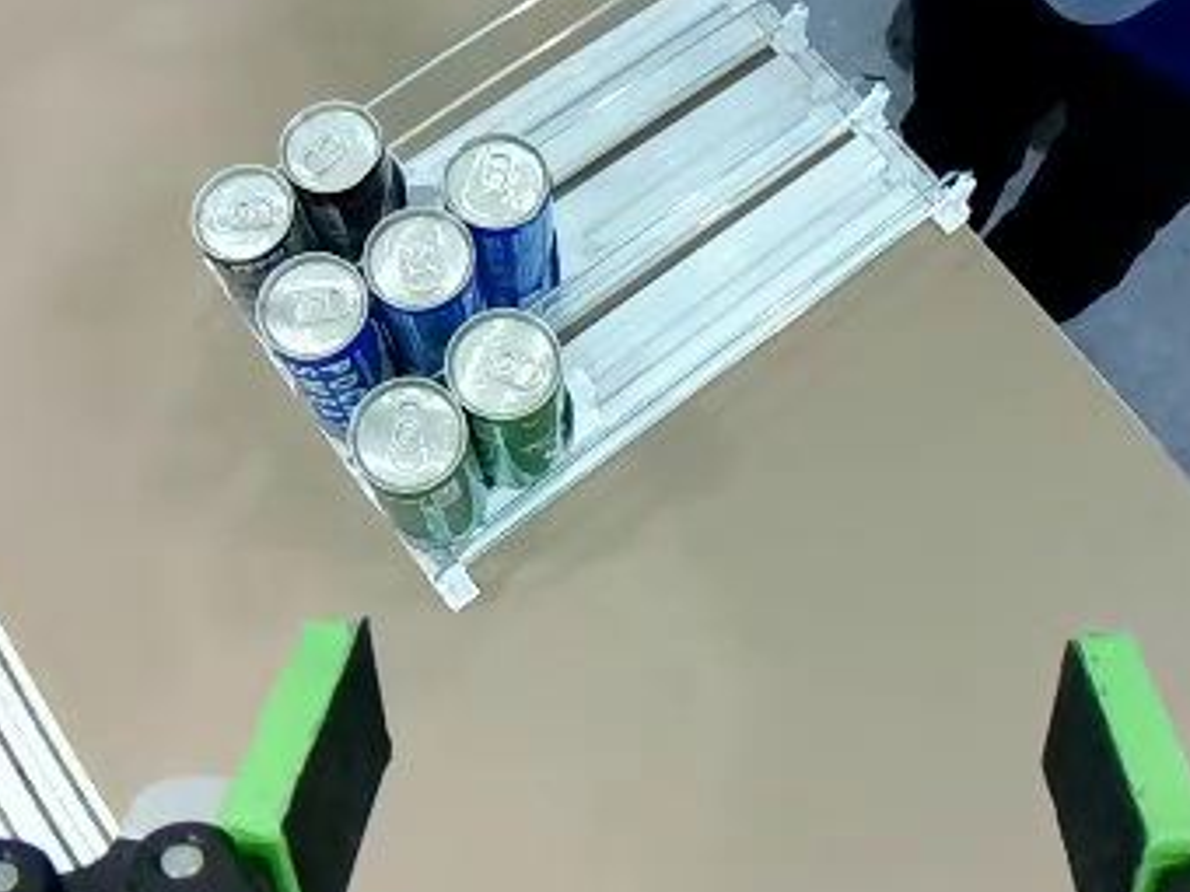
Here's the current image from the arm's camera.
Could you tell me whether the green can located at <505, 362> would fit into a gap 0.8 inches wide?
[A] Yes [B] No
B
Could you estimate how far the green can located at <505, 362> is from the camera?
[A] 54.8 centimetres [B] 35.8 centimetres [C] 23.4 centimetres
A
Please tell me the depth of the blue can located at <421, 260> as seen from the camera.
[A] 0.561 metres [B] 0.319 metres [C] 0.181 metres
A
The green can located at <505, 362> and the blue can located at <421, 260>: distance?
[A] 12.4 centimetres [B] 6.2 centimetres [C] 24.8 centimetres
B
